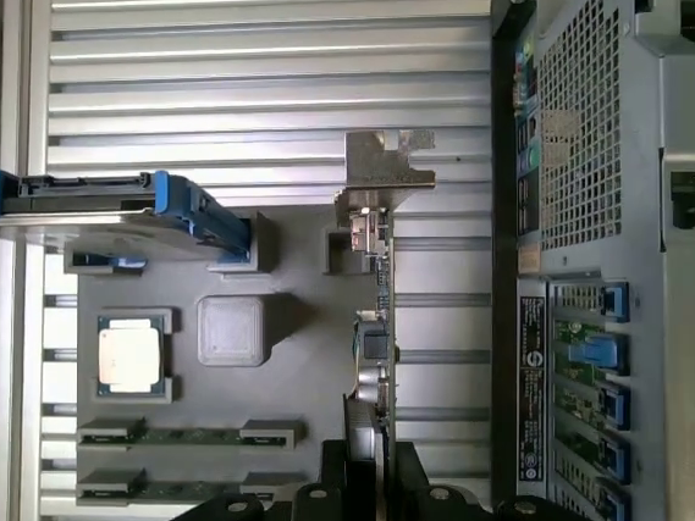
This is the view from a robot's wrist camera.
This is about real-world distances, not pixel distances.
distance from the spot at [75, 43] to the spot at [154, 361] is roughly 0.249 meters
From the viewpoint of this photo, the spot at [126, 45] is 0.356 meters away.
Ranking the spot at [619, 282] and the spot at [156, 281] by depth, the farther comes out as the spot at [156, 281].
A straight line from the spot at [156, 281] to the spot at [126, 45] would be 0.180 meters long.
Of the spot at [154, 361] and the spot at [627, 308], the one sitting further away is the spot at [154, 361].
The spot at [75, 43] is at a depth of 0.357 meters.
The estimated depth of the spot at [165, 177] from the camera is 0.176 meters.
